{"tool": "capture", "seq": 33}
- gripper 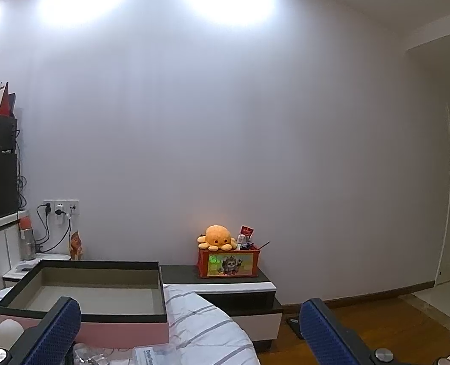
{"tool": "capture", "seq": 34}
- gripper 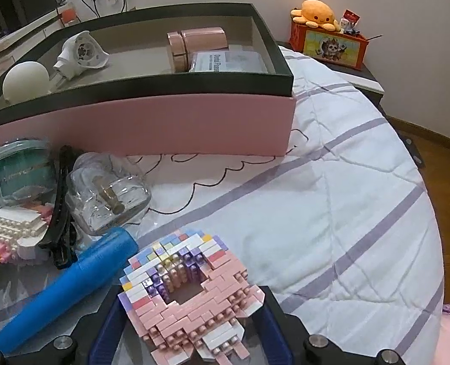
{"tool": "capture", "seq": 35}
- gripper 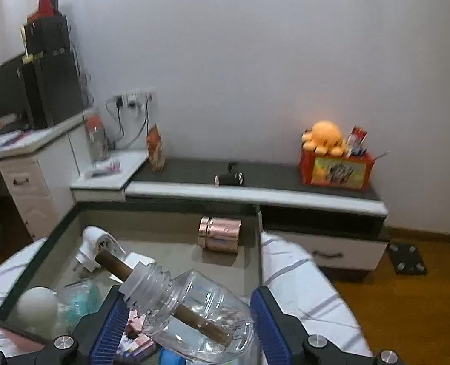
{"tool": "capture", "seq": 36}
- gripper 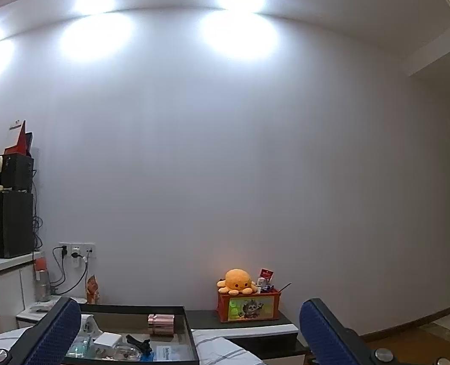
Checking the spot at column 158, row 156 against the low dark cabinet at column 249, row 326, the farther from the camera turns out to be the spot at column 158, row 156.
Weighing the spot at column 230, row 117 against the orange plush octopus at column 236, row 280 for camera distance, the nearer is the orange plush octopus at column 236, row 280.
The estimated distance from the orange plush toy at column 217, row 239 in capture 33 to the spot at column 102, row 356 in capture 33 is 1.1 m.
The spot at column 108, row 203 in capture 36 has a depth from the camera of 1.4 m.
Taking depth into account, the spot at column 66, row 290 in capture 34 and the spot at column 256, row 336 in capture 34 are 0.1 m apart.
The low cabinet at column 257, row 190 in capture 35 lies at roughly 1.1 m from the camera.
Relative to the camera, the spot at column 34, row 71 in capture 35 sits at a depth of 0.9 m.
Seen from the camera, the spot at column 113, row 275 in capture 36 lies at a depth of 1.4 m.
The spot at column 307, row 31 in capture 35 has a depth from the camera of 1.0 m.
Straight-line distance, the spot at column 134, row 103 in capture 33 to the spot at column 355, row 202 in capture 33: 1.7 m.
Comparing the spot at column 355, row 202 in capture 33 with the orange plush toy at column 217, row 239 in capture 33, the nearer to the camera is the orange plush toy at column 217, row 239 in capture 33.
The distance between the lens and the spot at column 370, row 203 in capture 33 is 1.8 m.
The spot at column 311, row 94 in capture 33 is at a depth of 1.7 m.
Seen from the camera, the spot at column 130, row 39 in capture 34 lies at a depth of 0.3 m.
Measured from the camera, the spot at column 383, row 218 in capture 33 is 1.9 m away.
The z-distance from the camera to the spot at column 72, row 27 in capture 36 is 1.5 m.
